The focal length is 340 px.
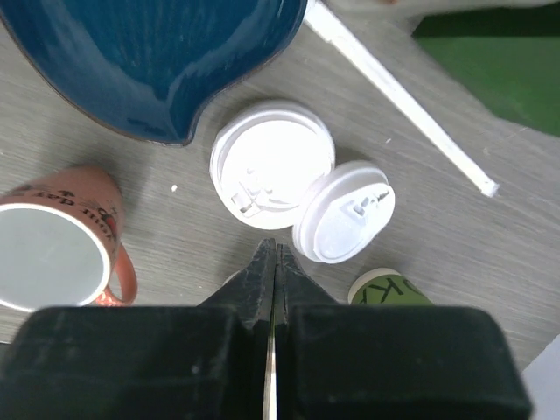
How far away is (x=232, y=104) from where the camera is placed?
0.791ft

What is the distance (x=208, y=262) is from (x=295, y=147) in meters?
0.13

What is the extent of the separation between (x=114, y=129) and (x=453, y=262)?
0.33 metres

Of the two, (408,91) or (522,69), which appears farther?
(408,91)

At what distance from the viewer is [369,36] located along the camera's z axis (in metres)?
0.24

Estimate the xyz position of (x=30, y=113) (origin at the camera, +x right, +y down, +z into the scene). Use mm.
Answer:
(-163, -63, 220)

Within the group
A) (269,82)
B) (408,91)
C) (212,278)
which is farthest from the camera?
(212,278)

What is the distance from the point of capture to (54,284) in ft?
0.63

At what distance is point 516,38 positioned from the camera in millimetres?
156

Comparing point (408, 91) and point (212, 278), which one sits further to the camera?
point (212, 278)

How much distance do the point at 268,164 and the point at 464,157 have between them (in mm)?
178

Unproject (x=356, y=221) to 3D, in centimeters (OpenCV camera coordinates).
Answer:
(5.8, 0.9, 26.4)

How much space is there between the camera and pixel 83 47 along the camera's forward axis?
0.19 m

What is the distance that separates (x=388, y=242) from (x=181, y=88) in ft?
0.74

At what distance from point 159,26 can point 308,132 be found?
110mm

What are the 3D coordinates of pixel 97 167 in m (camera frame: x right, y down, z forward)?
(-0.130, -0.030, 0.240)

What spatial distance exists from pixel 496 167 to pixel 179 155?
0.904ft

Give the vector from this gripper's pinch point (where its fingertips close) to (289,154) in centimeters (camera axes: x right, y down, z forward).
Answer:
(0.8, -5.6, 8.5)

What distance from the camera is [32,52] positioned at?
7.15 inches

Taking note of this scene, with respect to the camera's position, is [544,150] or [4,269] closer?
[4,269]

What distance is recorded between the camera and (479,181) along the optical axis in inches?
12.21

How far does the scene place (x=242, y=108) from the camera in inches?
9.58

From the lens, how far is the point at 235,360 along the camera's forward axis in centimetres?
4.5

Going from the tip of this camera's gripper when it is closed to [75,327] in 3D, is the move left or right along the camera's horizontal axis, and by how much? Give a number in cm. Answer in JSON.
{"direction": "left", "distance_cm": 1.7}

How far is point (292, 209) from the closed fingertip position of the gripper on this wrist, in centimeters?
10.3

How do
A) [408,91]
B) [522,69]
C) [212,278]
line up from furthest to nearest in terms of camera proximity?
[212,278] > [408,91] > [522,69]

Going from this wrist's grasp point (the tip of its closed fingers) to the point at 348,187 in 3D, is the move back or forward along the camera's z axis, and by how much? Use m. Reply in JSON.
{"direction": "forward", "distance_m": 0.098}
